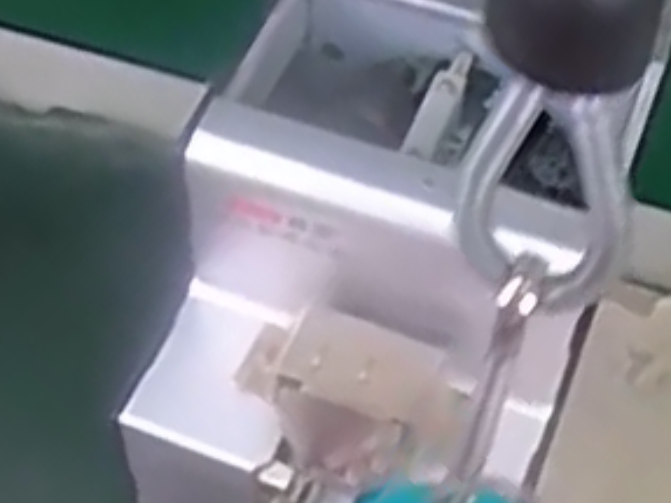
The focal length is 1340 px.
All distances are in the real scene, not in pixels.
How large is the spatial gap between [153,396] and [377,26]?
0.136 metres

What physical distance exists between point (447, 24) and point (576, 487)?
6.64 inches

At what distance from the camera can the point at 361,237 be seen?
0.387 meters

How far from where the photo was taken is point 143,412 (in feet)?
1.346

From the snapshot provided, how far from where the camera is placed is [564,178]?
0.464m

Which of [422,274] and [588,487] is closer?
[422,274]

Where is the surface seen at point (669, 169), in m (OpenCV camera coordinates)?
(0.200, -0.049, 0.811)

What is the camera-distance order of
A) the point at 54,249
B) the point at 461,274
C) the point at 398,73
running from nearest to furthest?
1. the point at 461,274
2. the point at 398,73
3. the point at 54,249

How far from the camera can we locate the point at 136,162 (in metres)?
0.552

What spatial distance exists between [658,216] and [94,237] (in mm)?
228

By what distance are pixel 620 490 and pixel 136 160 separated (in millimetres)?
232

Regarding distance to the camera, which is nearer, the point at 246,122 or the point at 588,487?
the point at 246,122

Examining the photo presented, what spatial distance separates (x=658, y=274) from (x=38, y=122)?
0.261 m

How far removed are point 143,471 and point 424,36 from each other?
16.6cm

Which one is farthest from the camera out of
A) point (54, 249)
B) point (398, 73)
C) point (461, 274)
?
point (54, 249)

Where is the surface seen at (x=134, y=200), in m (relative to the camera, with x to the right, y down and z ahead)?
(-0.084, -0.022, 0.556)

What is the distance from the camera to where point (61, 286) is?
0.542 meters

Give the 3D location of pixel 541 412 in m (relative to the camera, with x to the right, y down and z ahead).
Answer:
(0.062, 0.048, 0.405)

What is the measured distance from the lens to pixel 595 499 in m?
0.473

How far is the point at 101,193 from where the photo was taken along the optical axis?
0.553 metres

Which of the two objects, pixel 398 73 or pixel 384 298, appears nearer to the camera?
pixel 384 298

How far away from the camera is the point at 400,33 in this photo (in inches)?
16.71

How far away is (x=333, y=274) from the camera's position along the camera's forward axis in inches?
15.67
